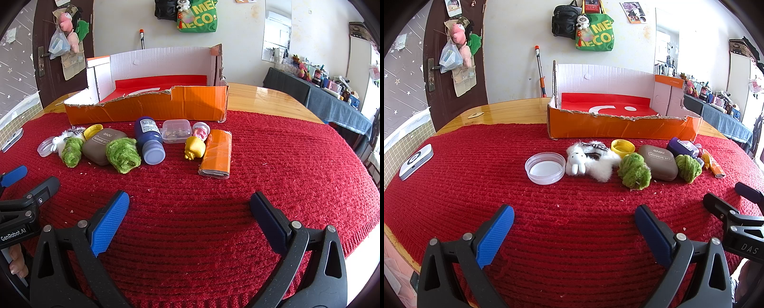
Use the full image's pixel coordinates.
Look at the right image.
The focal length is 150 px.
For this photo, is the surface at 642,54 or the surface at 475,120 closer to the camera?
The surface at 475,120.

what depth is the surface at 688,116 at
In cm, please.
16.7 cm.

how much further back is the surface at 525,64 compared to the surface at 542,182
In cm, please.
96.8 cm.

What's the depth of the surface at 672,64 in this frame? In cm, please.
102.2 cm.

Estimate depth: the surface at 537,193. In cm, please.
12.9 cm.

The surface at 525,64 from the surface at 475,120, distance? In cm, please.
117.2 cm.

